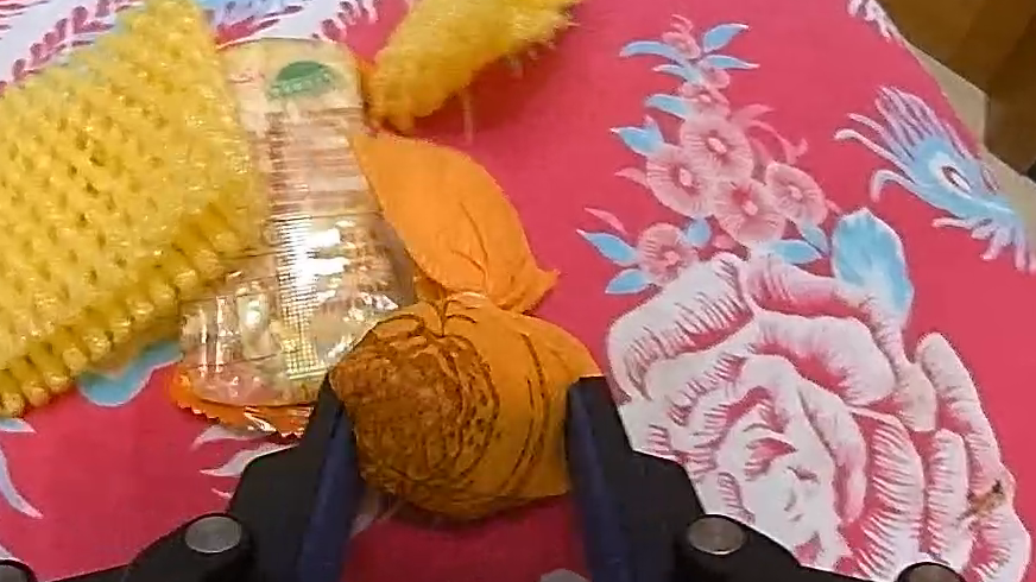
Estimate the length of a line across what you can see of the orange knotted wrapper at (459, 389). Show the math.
Actual span ~ 3.6 cm
Edge pixels: (428, 511), (483, 300)
Span in pixels = sqrt((483 - 428)**2 + (511 - 300)**2) = 218 px
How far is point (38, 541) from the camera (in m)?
0.111
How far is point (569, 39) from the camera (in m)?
0.227
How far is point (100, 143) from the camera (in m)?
0.138
